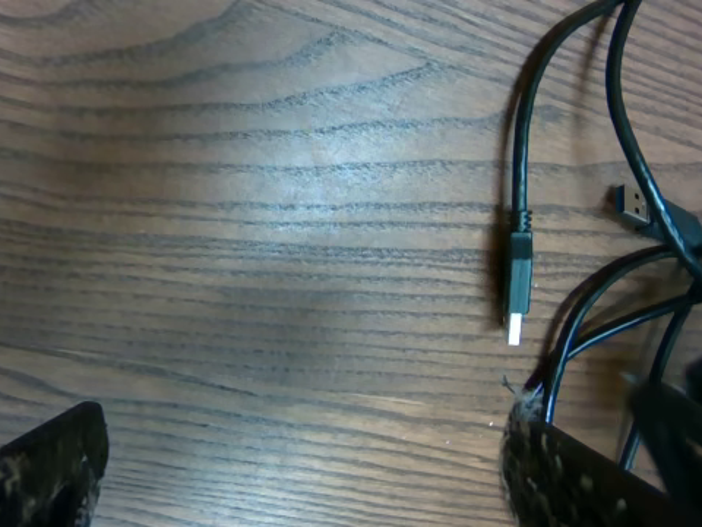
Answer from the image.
(1) Taking depth into account, what's the distance between point column 493, row 119 and point column 669, row 251, in cm? Number only.
Solution: 9.4
(2) How far is point column 215, row 189 from point column 50, row 113, in cm? Number only.
Solution: 5.3
(3) does point column 50, row 113 sit further than 30 centimeters away from the lens
Solution: nope
(4) I'd like the distance from the camera to point column 215, row 189. (in cm) Number only.
Solution: 15.0
(5) Pick the nearer of point column 669, row 251 and point column 193, row 114.
Solution: point column 193, row 114
(6) What's the distance from my viewpoint to point column 323, row 126, in cm? Number only.
Solution: 15.6
